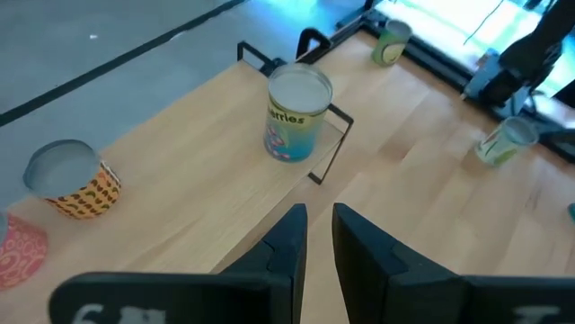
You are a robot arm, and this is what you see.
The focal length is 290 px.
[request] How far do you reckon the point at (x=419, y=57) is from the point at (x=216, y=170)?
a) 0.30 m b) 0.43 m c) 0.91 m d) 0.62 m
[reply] d) 0.62 m
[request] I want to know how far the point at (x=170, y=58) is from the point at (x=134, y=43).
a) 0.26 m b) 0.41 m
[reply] a) 0.26 m
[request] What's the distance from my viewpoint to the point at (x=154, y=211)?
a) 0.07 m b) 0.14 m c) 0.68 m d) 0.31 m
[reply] d) 0.31 m
